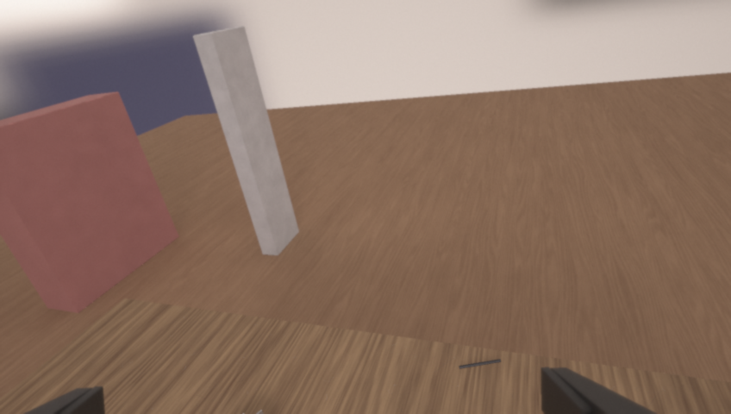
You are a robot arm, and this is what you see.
Operator: how far left or right do the fingers have to go to be in line with the spot at pixel 661,398
Robot: About 27.0 centimetres right.
Operator: Looking at the image, is the driver bit situated on the gripper's left or right?
Robot: Right.
Operator: How far do the fingertips need to slide left or right to match up with the spot at pixel 228,368?
Robot: Something like 14.1 centimetres left.
Operator: Along the line the hand is pointing, how far ahead of the fingertips does the driver bit lie?
Robot: 31.2 centimetres ahead.
Operator: How much farther forward along the approach axis is the spot at pixel 228,368 than the fingertips?
Robot: 36.5 centimetres in the pointing direction.
Operator: need to line the fingers up with the spot at pixel 292,372, which way, left or right?
Robot: Left, as far as I can tell.
Operator: Along the tool's pointing axis, how far past the tip is the spot at pixel 661,398?
Robot: About 25.1 centimetres, forward only.
